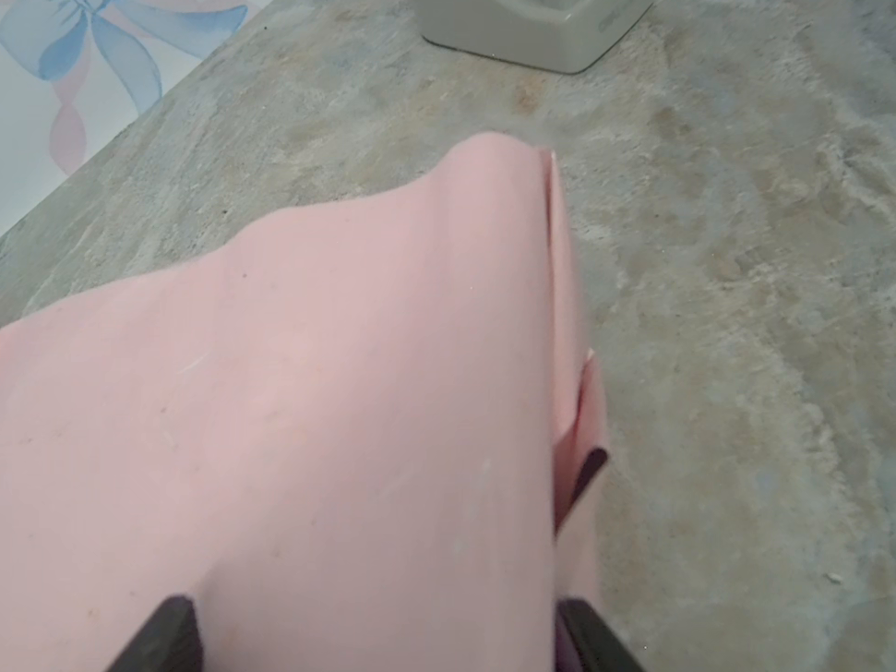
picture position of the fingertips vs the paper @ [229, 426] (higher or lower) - lower
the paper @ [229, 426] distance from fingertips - 0.04 m
